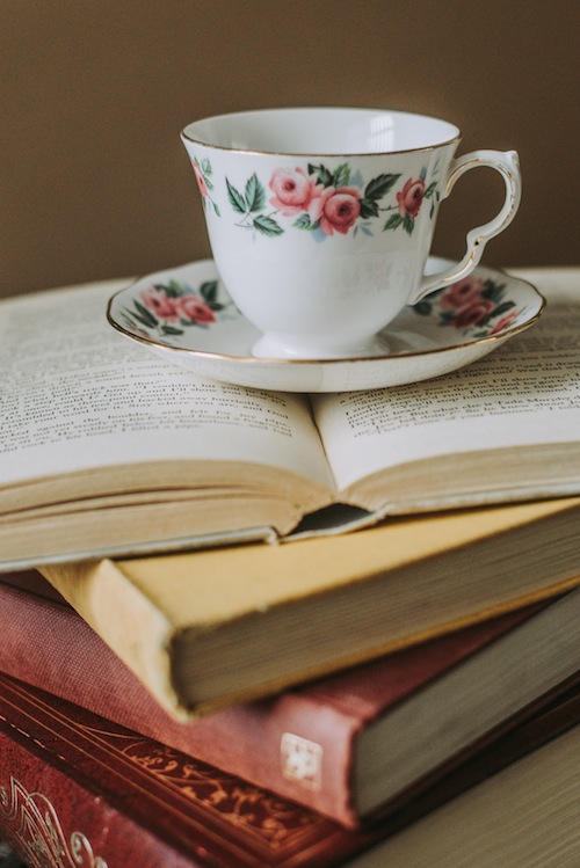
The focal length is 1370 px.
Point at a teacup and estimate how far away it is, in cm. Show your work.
Location: (332, 219)
Opposite edges: (209, 231), (517, 198)
Apparent size = sqrt((517 - 209)^2 + (231 - 198)^2) = 310 px
Real size: about 9.5 cm
Distance from the camera = focal length * real size / apparent size = 1370 * 9.5 / 310 = 42.0 cm
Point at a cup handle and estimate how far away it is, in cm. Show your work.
Location: (485, 230)
Opposite edges: (415, 303), (507, 151)
Apparent size = sqrt((507 - 415)^2 + (303 - 151)^2) = 178 px
Real size: about 5.6 cm
Distance from the camera = focal length * real size / apparent size = 1370 * 5.6 / 178 = 43.1 cm
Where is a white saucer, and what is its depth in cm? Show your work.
Location: (410, 340)
Opposite edges: (110, 322), (528, 326)
Apparent size = sqrt((528 - 110)^2 + (326 - 322)^2) = 418 px
Real size: about 14.1 cm
Distance from the camera = focal length * real size / apparent size = 1370 * 14.1 / 418 = 46.2 cm
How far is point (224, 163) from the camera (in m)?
0.411
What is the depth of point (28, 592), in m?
0.410
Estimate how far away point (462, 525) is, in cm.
36.5
